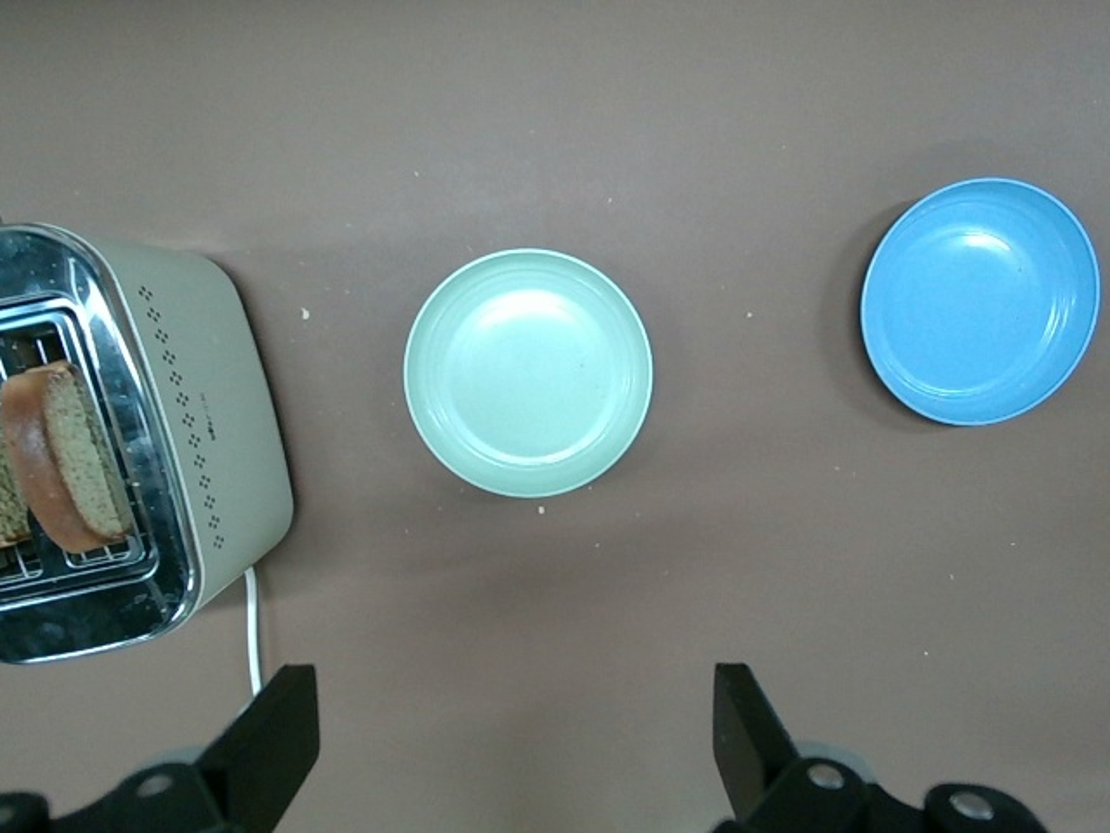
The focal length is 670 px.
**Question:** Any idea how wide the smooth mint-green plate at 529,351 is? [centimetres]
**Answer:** Roughly 19.8 centimetres.

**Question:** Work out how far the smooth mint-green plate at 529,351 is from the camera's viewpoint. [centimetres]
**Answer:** Approximately 55.3 centimetres.

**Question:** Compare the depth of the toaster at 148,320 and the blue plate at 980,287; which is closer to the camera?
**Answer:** The toaster, I think.

